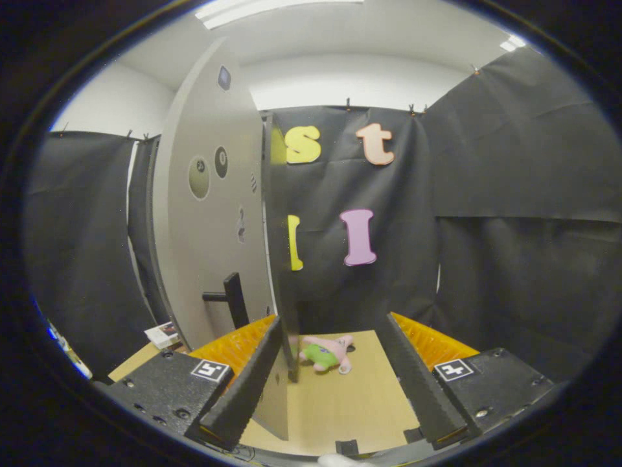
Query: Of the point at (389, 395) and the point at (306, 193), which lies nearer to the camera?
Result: point at (389, 395)
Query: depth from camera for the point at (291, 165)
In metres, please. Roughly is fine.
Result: 1.10
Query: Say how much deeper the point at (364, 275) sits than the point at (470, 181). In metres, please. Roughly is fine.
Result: 0.35
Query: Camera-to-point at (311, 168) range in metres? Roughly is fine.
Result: 1.09
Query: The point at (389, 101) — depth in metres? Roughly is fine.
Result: 1.05
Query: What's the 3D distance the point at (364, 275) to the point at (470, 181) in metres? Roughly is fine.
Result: 0.77
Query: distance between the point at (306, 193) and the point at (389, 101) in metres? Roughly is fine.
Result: 0.91
